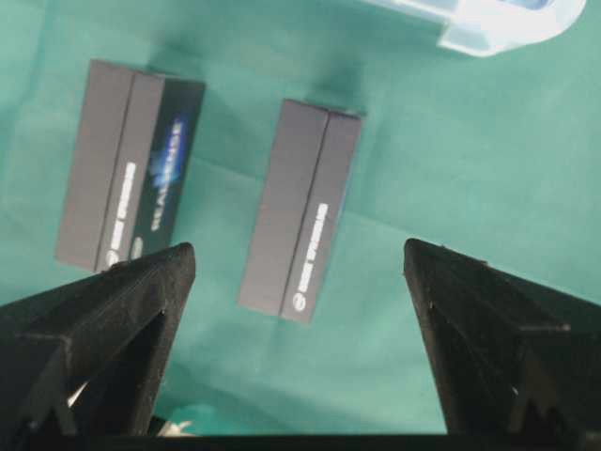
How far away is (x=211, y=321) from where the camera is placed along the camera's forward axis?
518mm

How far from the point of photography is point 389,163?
0.470 m

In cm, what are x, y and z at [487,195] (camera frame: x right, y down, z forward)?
(14.5, -2.9, 46.5)

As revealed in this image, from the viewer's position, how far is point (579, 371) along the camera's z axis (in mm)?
82

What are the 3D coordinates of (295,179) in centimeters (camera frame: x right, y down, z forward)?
(-0.1, -3.4, 39.2)

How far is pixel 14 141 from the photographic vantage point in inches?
20.17

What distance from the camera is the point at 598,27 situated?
43.0 cm

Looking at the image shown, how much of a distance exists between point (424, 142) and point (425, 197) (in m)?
0.043

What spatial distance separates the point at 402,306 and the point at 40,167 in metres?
0.323

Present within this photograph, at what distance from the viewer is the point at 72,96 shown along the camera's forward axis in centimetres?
48.6

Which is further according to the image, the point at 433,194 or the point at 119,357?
the point at 433,194

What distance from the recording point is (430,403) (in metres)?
0.507

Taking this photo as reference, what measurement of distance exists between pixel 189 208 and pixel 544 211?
0.277 metres

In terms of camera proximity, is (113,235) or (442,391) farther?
(113,235)

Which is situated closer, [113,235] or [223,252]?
[113,235]

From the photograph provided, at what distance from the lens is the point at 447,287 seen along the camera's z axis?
12.8 centimetres

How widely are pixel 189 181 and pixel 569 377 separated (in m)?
0.434

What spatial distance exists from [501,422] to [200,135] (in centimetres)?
40.3

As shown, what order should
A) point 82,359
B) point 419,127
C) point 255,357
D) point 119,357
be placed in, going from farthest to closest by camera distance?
1. point 255,357
2. point 419,127
3. point 119,357
4. point 82,359

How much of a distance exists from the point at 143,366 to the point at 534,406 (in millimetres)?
78

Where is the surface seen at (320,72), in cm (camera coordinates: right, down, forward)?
(1.8, -12.2, 46.3)

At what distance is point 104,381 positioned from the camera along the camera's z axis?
12.3 centimetres

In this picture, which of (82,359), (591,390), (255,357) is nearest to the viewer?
(591,390)
